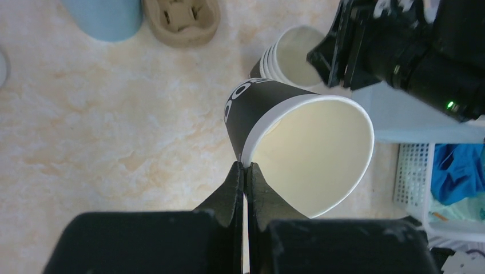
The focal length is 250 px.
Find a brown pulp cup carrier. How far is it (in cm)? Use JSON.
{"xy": [184, 20], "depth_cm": 40.2}
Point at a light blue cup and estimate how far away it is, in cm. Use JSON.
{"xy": [108, 19], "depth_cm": 33.4}
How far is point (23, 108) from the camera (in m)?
0.359
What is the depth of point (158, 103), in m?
0.422
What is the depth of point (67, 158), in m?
0.375
